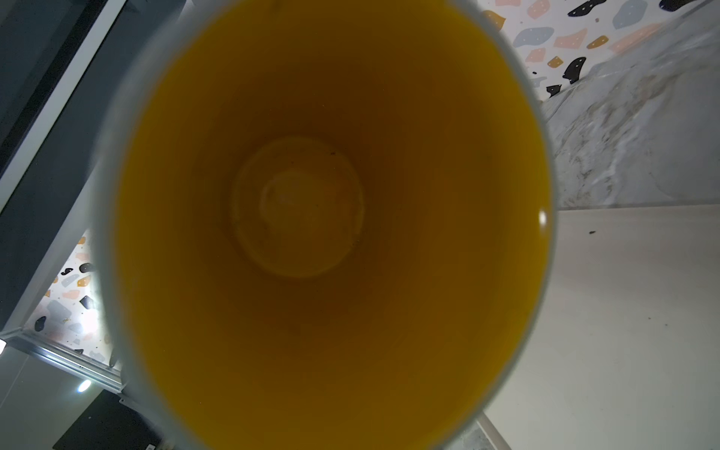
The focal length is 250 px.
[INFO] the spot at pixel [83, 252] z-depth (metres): 0.742
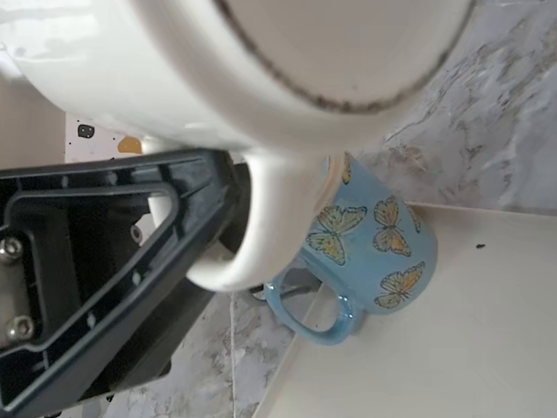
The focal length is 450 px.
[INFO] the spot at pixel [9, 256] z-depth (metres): 0.114
